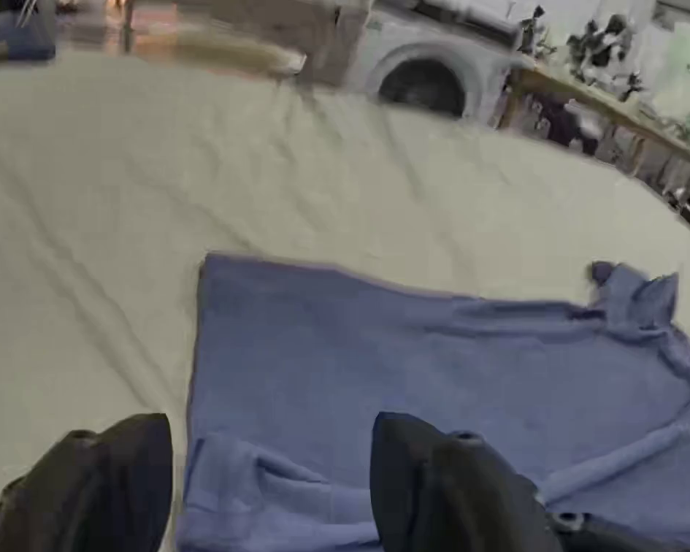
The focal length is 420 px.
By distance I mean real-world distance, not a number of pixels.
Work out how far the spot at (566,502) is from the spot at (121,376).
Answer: Close to 322 millimeters.
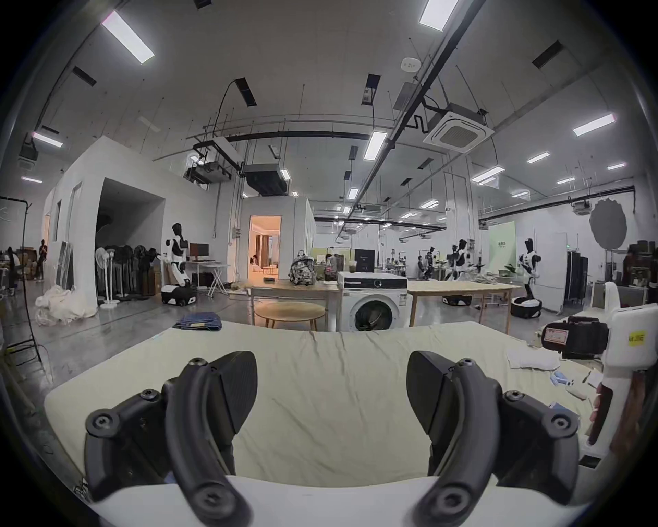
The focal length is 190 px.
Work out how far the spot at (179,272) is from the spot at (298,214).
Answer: Close to 4413 millimeters.
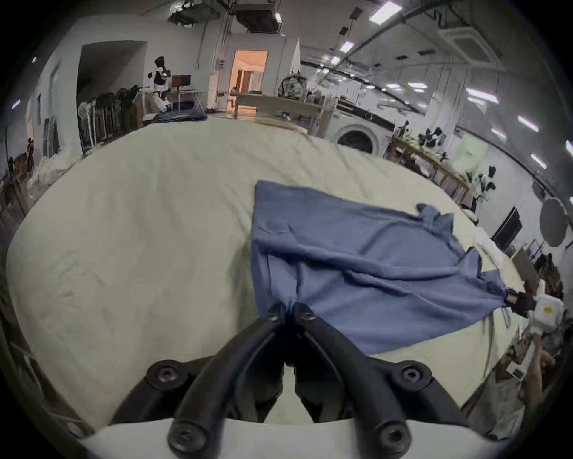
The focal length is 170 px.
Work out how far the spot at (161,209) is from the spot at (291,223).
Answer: Close to 213 millimeters.
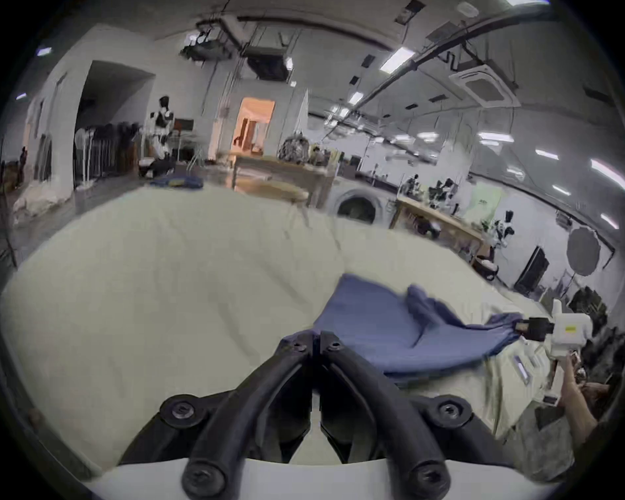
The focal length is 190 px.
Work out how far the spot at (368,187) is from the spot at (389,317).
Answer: Close to 1303 millimeters.
